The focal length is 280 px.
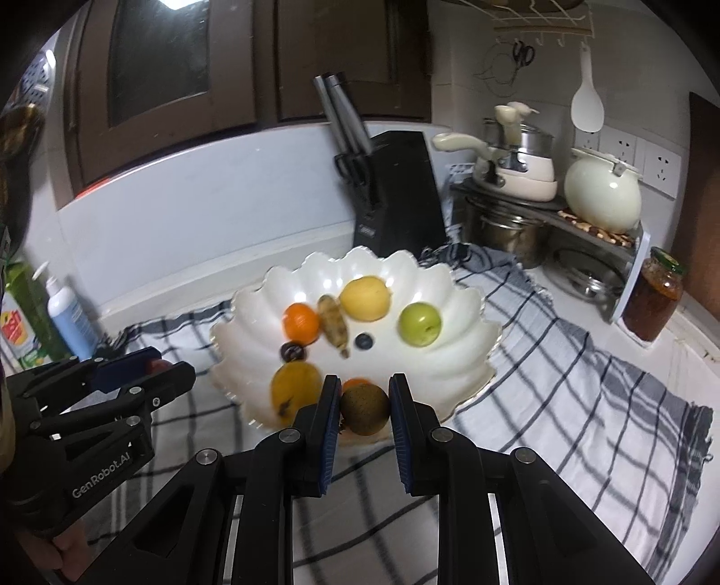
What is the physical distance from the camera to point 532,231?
0.423 m

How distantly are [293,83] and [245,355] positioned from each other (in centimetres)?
46.2

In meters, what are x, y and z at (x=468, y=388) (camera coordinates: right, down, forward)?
(0.087, 0.066, 0.215)

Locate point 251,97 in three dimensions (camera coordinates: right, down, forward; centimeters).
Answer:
(-17.4, -32.8, 31.1)

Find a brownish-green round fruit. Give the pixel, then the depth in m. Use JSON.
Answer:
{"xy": [365, 412], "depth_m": 0.107}

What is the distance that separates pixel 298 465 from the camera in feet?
0.218

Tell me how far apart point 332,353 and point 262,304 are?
10.7 cm

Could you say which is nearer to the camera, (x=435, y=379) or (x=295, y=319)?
(x=435, y=379)

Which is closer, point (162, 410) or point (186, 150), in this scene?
point (162, 410)

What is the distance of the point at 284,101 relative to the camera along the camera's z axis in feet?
1.233

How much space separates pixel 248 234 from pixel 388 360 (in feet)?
1.022

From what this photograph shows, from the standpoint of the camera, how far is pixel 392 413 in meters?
0.108

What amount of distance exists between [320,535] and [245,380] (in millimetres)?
156

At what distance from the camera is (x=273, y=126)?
396 mm

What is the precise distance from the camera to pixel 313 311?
1.010 feet

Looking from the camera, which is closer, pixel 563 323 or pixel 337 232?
pixel 563 323

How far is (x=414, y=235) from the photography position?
446 mm

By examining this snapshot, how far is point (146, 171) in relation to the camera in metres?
0.276
